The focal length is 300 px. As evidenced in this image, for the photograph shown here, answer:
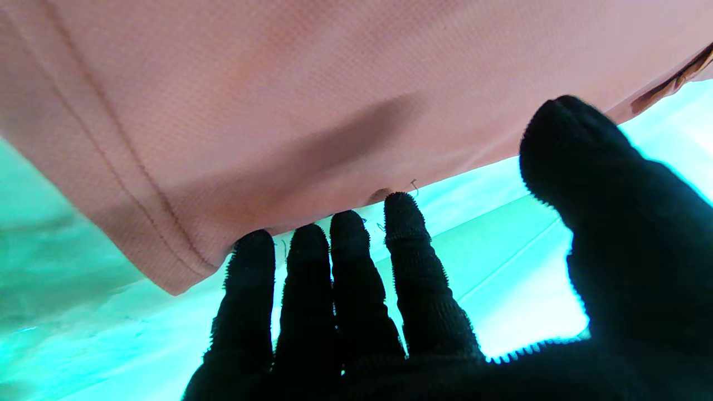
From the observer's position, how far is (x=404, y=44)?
93 millimetres

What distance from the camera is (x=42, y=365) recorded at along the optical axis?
0.494 feet

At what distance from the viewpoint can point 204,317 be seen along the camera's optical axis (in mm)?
195

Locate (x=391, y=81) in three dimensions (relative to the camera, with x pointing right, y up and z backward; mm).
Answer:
(11, 40, -102)

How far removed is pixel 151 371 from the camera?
21.9cm

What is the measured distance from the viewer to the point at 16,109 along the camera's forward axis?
0.064 m

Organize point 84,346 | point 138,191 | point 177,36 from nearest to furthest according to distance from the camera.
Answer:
point 177,36, point 138,191, point 84,346

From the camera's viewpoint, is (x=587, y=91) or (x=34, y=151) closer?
(x=34, y=151)

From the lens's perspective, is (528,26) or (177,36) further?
(528,26)

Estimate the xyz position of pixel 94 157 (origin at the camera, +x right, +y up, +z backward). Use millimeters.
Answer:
(-71, 11, -80)

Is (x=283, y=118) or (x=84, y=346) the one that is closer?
(x=283, y=118)

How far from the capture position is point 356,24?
82mm

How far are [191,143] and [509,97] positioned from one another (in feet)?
0.448

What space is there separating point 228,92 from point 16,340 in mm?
148

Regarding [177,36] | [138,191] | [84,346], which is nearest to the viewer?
[177,36]

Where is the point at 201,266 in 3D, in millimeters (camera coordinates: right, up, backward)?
(-73, -31, -142)

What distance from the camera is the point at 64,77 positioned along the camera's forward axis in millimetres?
64

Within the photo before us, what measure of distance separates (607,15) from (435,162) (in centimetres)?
9.8

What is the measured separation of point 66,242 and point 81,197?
2.3 cm

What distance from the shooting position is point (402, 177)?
157 mm

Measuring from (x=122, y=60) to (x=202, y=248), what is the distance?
8.5cm

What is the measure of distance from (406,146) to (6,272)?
0.149m

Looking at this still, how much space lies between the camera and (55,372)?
162 millimetres
